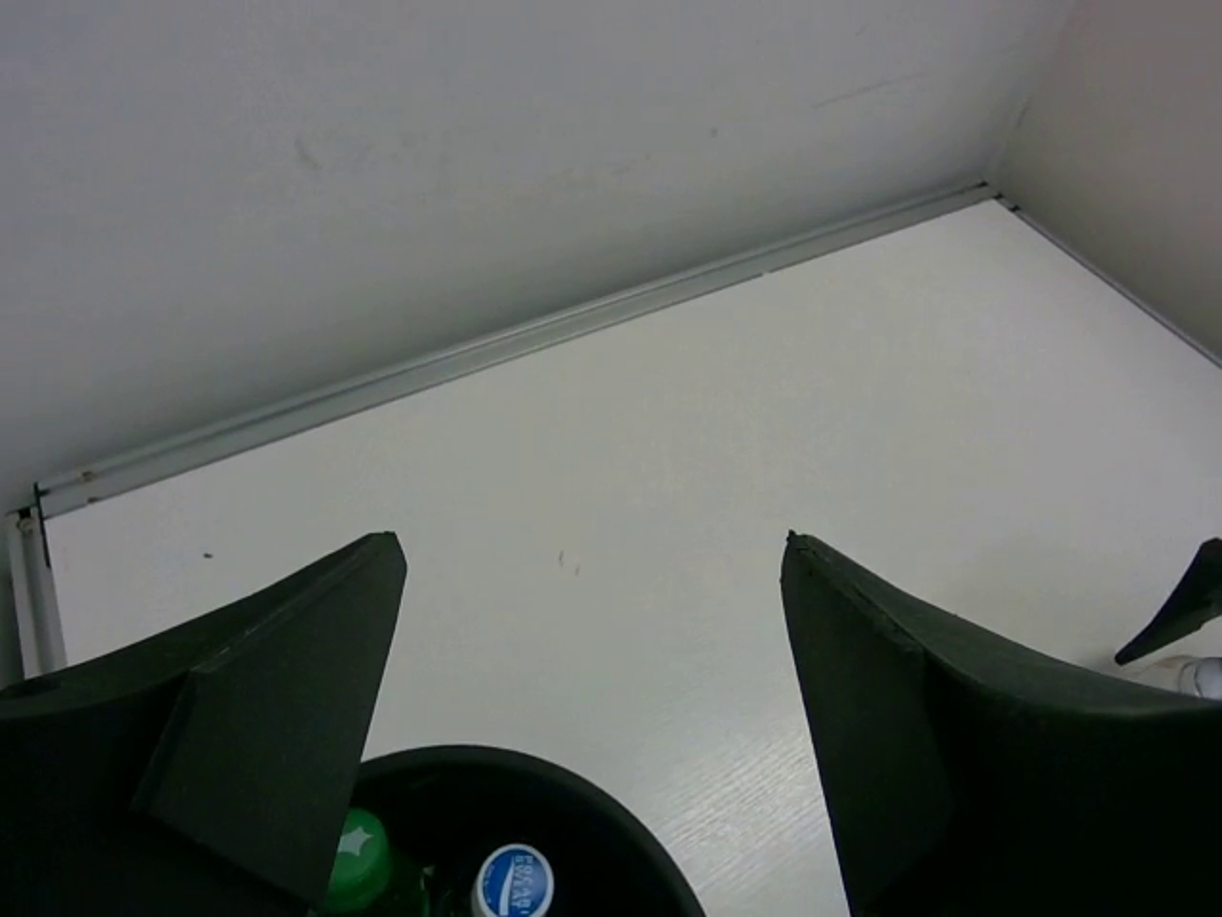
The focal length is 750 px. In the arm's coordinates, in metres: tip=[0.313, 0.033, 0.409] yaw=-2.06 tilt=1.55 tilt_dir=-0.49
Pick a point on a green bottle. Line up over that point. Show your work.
Green bottle: at (375, 879)
Where the gripper would land: (590, 787)
Error right in the image ≈ -0.077 m
Error up in the image ≈ -0.028 m
Image right, in the arm's axes = (cos(yaw), sin(yaw)) = (cos(-2.06), sin(-2.06)) = (-0.470, -0.883)
Image up, in the arm's axes = (-sin(yaw), cos(yaw)) = (0.883, -0.470)
Move = error right × image right + error up × image up = -0.077 × (-0.470, -0.883) + (-0.028) × (0.883, -0.470) = (0.011, 0.081) m
Goal = tip + move = (0.313, 0.033) + (0.011, 0.081) = (0.324, 0.114) m
Length of the move = √(0.011² + 0.081²) = 0.082 m
Lined up before the move (within 0.02 m)? 0.082 ≥ 0.02, so no
